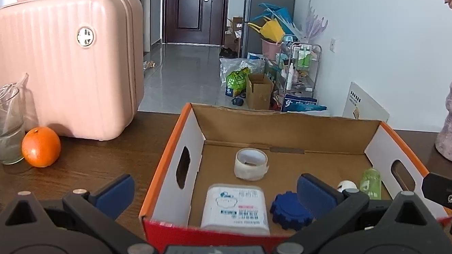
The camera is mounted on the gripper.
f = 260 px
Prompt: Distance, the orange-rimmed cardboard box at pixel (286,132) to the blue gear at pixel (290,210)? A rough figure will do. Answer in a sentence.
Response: The 3D distance between the orange-rimmed cardboard box and the blue gear comes to 15 centimeters.

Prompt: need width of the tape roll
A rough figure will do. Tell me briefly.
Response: The tape roll is approximately 4 centimeters in width.

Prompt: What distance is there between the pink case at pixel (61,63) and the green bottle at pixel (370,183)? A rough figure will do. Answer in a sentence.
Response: In the real scene, the pink case and the green bottle are separated by 45 centimeters, point to point.

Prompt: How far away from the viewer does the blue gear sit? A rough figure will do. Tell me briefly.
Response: The camera depth at the blue gear is 26 centimeters.

